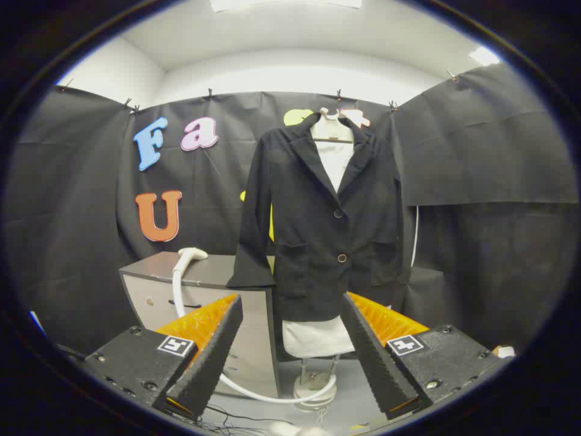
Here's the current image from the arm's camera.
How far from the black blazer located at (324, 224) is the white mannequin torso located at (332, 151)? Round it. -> They're about 26 cm apart.
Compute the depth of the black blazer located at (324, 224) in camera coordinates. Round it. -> The camera is 49 cm from the black blazer located at (324, 224).
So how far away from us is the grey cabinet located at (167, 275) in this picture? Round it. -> That's 47 cm.
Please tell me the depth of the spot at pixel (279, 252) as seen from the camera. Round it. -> 49 cm or so.
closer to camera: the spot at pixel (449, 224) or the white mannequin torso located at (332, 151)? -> I'd say the white mannequin torso located at (332, 151).
